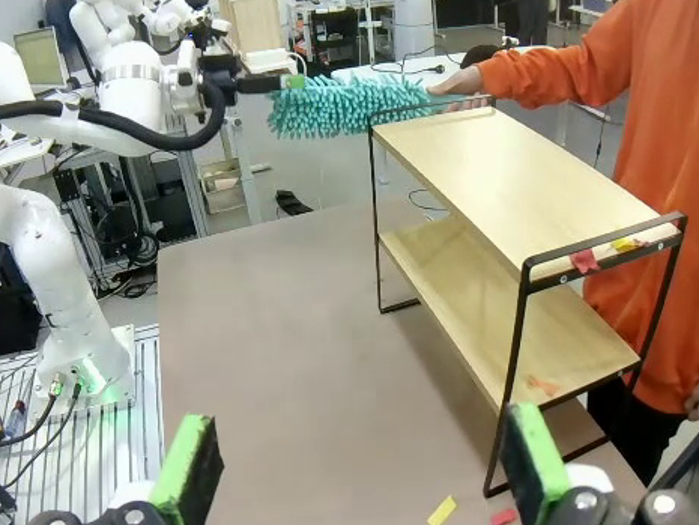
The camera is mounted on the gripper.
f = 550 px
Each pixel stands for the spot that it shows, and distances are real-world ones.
For the log: distance between the point at 139,221 and the point at 331,417?
86.7 in
From this vantage point, how far off is the point at 373,470?
26.7 in
Of the point at 402,346 and the point at 139,221, which is a longer way from the camera?
the point at 139,221
